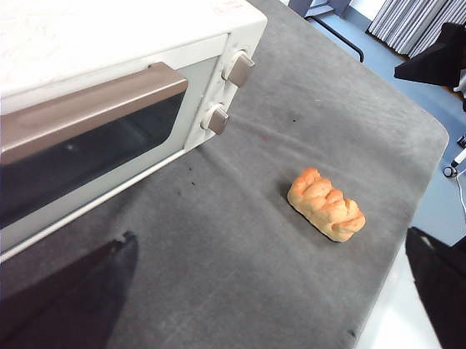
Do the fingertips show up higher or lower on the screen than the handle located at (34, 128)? Lower.
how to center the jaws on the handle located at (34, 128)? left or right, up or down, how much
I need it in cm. 12.5 centimeters to the left, then 1.2 centimeters up.
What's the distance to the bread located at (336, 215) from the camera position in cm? 47.6 centimeters.
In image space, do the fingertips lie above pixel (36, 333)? Yes.
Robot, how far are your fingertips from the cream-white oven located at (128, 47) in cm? 19.3 centimeters.
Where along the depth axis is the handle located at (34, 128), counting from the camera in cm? 19.8 centimeters.
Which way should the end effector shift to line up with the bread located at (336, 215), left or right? Right.
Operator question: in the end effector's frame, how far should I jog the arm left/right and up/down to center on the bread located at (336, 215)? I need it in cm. 7.8 centimeters to the right, then 17.3 centimeters down.
